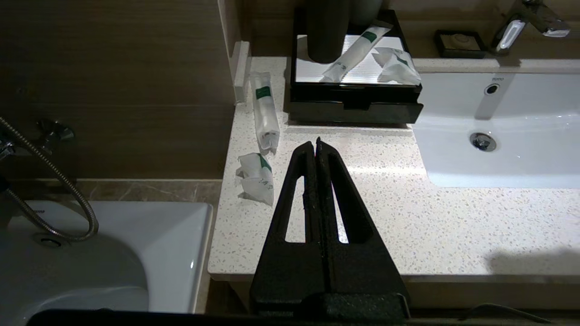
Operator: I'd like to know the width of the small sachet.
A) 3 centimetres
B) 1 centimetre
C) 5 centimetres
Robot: C)
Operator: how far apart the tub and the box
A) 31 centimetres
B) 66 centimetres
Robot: B)
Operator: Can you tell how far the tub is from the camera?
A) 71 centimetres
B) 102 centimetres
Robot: A)
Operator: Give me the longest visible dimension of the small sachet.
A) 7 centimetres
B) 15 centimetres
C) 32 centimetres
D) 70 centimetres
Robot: A)
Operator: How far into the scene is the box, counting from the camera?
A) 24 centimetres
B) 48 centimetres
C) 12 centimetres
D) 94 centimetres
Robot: B)
